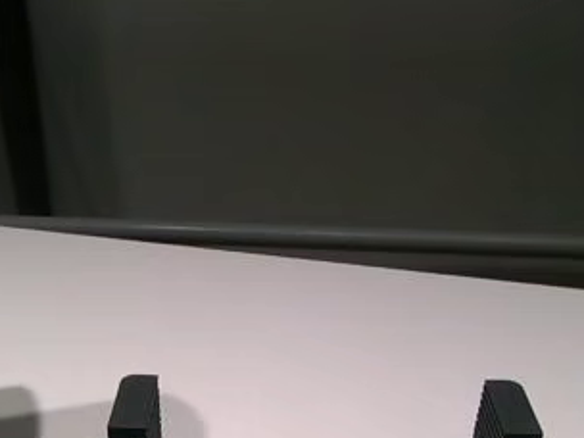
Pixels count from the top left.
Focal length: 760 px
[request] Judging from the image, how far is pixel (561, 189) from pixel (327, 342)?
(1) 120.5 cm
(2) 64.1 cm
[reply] (2)
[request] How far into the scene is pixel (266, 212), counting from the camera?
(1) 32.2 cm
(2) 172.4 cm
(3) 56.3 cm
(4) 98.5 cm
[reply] (4)
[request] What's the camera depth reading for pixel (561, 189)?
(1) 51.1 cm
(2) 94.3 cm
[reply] (2)
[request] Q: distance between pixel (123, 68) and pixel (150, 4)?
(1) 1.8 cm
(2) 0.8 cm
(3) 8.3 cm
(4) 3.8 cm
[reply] (3)
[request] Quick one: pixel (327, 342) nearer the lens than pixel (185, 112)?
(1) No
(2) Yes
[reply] (2)
